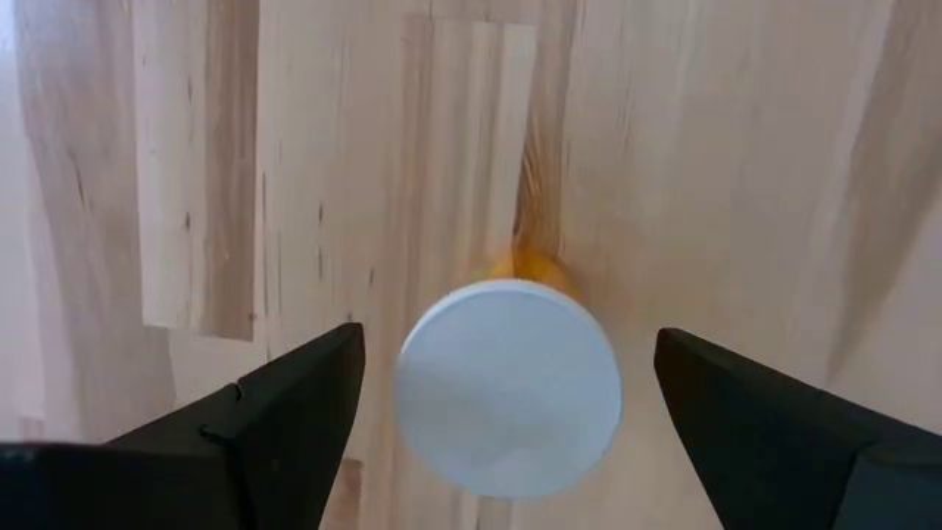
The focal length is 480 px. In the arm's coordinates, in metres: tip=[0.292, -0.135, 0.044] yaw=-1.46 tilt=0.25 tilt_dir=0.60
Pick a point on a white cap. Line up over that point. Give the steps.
White cap: pixel (507, 386)
Where the gripper would land: (518, 352)
Gap right in the picture ≈ -0.002 m
Gap up in the picture ≈ -0.002 m
Picture right, in the arm's axes = (cos(yaw), sin(yaw)) = (cos(-1.46), sin(-1.46)) = (0.111, -0.994)
Picture up, in the arm's axes = (-sin(yaw), cos(yaw)) = (0.994, 0.111)
Move = gap right · picture right + gap up · picture up = -0.002 · (0.111, -0.994) + (-0.002) · (0.994, 0.111) = (-0.002, 0.002) m
Target = tip + move = (0.292, -0.135) + (-0.002, 0.002) = (0.290, -0.133) m
Length of the move = √((-0.002)² + 0.002²) = 0.003 m
Lined up to begin with (within 0.02 m)? 0.003 < 0.02, so yes
